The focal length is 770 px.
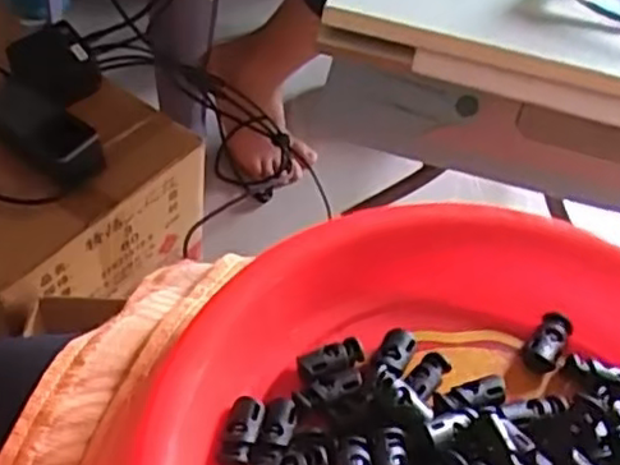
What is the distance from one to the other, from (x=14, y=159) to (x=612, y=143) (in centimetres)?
54.9

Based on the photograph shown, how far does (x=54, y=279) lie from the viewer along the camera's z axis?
2.350 ft

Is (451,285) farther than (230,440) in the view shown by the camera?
Yes

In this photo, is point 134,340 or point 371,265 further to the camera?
point 371,265

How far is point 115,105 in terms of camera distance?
85.6 cm

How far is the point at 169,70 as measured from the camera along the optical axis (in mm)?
949

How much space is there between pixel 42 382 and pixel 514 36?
0.33 m

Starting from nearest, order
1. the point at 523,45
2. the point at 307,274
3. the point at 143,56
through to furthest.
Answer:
1. the point at 307,274
2. the point at 523,45
3. the point at 143,56

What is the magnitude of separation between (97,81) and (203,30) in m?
0.18

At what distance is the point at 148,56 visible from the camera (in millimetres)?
914

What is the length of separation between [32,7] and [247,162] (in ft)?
1.44

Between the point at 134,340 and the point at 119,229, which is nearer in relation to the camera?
the point at 134,340

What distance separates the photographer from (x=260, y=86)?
1.07 metres

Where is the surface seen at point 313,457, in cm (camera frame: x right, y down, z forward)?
(0.1, 8.0, 27.2)

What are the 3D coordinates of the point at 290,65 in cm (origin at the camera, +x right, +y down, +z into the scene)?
(-2.8, -21.5, 102.1)

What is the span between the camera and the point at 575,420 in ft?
1.00

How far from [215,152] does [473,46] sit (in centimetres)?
68.3

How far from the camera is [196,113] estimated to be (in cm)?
102.8

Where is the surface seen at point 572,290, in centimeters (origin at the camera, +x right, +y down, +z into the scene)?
(11.1, 2.6, 34.8)

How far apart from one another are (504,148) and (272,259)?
312 mm

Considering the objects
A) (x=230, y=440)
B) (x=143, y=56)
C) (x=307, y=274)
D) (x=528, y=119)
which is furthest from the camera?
(x=143, y=56)

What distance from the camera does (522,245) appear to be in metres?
0.35

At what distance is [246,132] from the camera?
1.03 m
